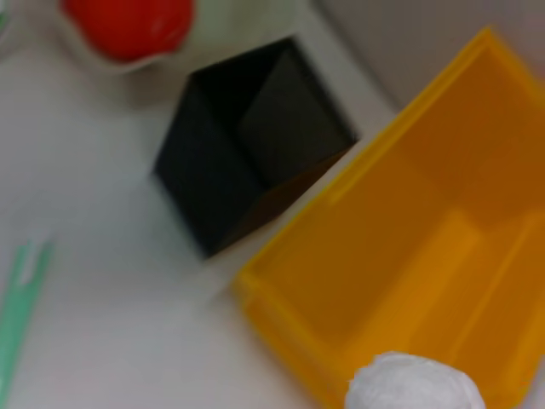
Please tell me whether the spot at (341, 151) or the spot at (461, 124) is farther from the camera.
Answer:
The spot at (461, 124)
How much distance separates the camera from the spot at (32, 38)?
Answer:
355 mm
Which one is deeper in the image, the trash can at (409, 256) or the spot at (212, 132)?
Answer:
The trash can at (409, 256)
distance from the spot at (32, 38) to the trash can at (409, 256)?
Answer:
315 mm
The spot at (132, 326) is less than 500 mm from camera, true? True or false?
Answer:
True
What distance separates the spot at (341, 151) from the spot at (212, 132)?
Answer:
70 mm
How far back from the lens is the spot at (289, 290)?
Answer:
355 mm
